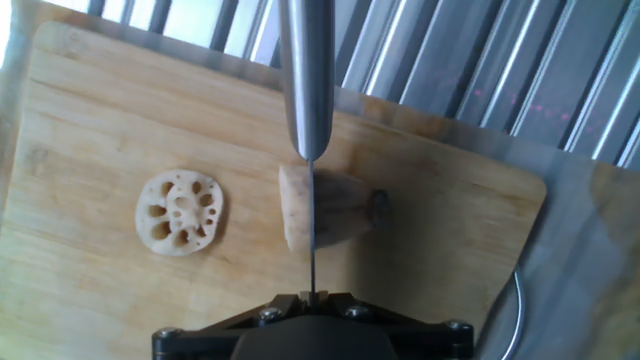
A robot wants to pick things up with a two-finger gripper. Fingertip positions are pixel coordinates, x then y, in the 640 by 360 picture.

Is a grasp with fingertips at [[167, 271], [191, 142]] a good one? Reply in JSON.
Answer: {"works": true}

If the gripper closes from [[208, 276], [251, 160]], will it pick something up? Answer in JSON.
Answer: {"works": false, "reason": "slips"}

